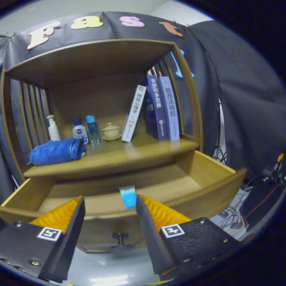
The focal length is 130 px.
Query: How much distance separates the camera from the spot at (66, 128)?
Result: Close to 22.2 in.
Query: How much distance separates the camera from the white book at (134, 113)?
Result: Close to 18.8 in.
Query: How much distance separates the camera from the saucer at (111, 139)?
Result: Close to 21.5 in.
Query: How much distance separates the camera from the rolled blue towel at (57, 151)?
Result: Close to 12.4 in.
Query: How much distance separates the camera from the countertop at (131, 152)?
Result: Close to 14.5 in.
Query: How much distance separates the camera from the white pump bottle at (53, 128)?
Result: Close to 18.2 in.
